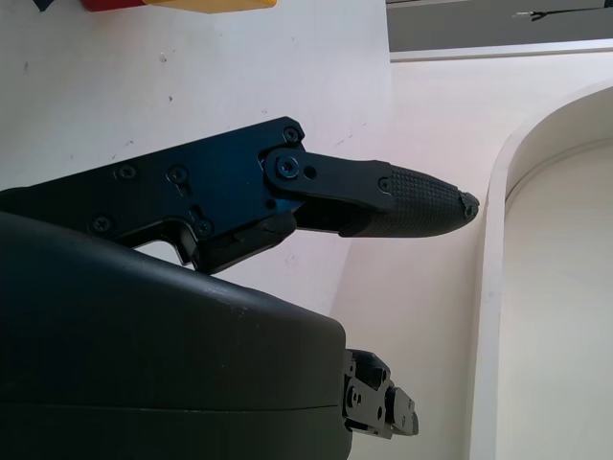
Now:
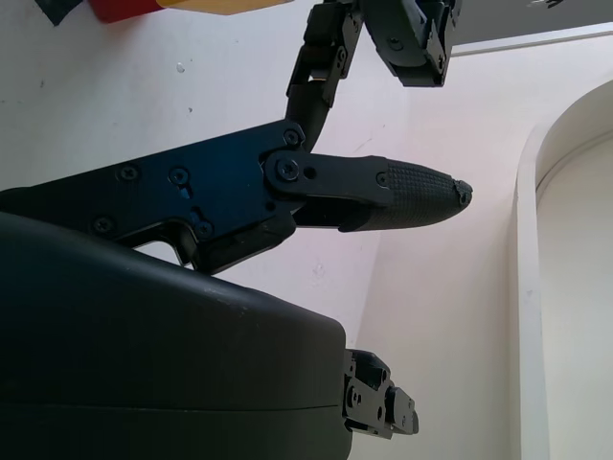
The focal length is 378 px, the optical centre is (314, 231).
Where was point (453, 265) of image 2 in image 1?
[424, 265]
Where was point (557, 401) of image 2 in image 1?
[512, 397]
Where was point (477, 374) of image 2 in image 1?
[439, 369]
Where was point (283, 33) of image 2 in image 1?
[267, 30]
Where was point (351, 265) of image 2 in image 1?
[325, 260]
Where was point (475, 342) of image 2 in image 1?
[440, 339]
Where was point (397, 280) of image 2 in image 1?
[369, 276]
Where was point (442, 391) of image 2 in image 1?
[405, 384]
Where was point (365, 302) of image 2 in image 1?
[337, 296]
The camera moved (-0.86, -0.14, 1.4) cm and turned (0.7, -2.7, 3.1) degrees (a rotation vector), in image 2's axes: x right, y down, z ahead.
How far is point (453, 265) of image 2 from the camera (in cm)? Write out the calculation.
Same point in image 1: (424, 265)
Lens distortion: small
With the camera's turn undone = (424, 265) rotated by (-0.7, 2.7, -3.1) degrees = (446, 264)
Shift in x = 446 - 453 = -7 px, too small to triangulate
Depth ≈ 62.4 cm
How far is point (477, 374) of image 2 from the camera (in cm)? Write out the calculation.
Same point in image 1: (439, 369)
Lens distortion: small
With the camera's turn undone = (439, 369) rotated by (-0.7, 2.7, -3.1) degrees = (467, 369)
Shift in x = 467 - 477 = -10 px
Pixels from centre = 467 - 314 = 153 px
Depth = (focal length · move right - pixels from centre · move ahead) / shift = (378 · (-0.86) - 153 · 1.4) / (-10) = (-325.08 - 214.2) / (-10) = -539.28 / (-10) = 53.9 cm
